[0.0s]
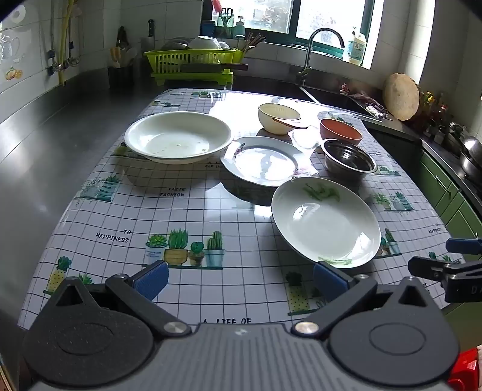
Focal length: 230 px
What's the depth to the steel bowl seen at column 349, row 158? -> 45.9 centimeters.
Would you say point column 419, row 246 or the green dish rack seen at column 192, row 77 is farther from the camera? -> The green dish rack seen at column 192, row 77.
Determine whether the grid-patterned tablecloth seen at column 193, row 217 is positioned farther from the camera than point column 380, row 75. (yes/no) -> No.
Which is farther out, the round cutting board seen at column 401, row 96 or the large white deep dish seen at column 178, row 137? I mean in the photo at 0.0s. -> The round cutting board.
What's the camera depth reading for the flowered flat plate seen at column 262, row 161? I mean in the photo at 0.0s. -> 43.5 centimeters.
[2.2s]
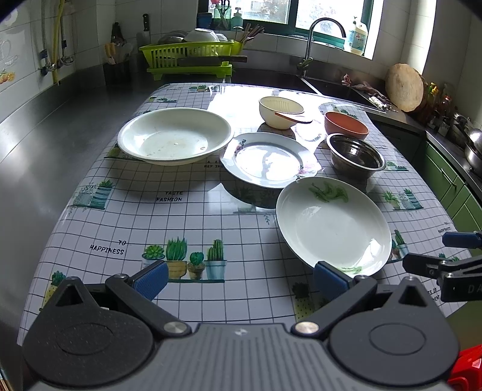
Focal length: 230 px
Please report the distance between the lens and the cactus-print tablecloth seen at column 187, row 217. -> 30.5 centimeters.
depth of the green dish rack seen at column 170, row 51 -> 78.4 centimeters.
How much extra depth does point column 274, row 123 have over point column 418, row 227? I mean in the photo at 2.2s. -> 17.4 centimeters.
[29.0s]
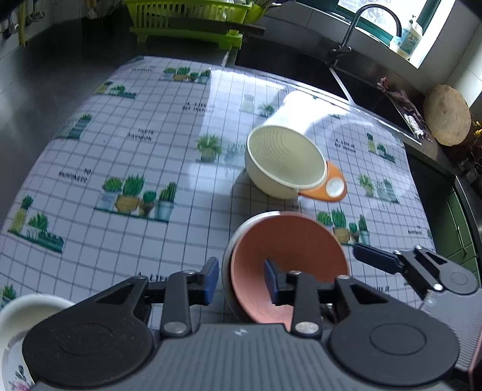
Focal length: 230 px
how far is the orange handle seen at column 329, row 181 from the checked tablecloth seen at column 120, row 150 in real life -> 29.8 centimeters.
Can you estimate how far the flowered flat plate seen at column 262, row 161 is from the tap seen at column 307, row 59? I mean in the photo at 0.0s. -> 102.6 centimeters.
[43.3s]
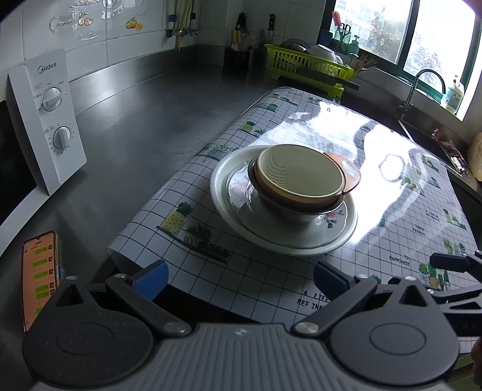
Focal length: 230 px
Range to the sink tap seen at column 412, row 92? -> 87.4 centimeters.
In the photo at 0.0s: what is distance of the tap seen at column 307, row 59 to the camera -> 103.3 centimeters.
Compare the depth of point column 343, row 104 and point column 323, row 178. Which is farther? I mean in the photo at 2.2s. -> Point column 343, row 104.
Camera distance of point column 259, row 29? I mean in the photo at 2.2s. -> 87.3 centimeters.
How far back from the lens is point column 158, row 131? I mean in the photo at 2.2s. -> 45.6 centimeters.
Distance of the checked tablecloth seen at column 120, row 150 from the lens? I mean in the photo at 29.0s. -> 28.7 centimeters.
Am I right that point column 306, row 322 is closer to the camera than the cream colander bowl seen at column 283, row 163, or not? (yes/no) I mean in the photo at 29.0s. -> Yes.
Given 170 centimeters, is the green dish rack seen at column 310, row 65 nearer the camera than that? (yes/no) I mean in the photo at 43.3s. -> Yes.
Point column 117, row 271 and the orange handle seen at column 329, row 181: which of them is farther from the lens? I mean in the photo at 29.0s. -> The orange handle seen at column 329, row 181.
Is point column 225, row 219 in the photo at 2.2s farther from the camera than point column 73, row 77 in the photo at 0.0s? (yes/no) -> No.
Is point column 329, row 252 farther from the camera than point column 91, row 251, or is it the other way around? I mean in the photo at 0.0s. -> Point column 329, row 252.
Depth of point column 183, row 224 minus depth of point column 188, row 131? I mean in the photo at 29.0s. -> -7.6 centimeters.
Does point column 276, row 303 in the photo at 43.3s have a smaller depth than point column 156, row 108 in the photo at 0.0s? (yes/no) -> Yes.
